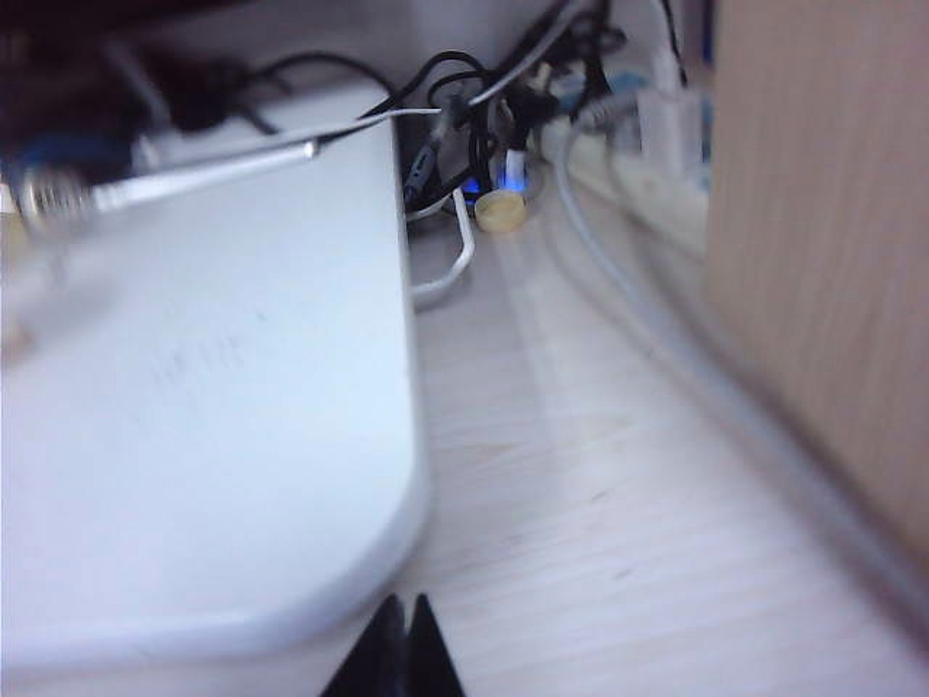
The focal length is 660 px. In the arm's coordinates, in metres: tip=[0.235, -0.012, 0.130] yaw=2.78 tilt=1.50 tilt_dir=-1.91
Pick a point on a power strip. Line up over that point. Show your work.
Power strip: pixel (639, 185)
Where the gripper would land: below the picture
Error right in the picture: about 0.083 m
Error up in the picture: about 0.307 m
Picture right, in the arm's axes = (cos(yaw), sin(yaw)) = (cos(2.78), sin(2.78)) = (-0.935, 0.354)
Picture up, in the arm's axes = (-sin(yaw), cos(yaw)) = (-0.354, -0.935)
Move = error right * picture right + error up * picture up = 0.083 * (-0.935, 0.354) + 0.307 * (-0.354, -0.935) = (-0.186, -0.258) m
New position = tip + move = (0.235, -0.012) + (-0.186, -0.258) = (0.049, -0.270) m
Distance to move = sqrt((-0.186)^2 + (-0.258)^2) = 0.318 m
Lined up before the move (within 0.02 m)? 0.318 >= 0.02, so no
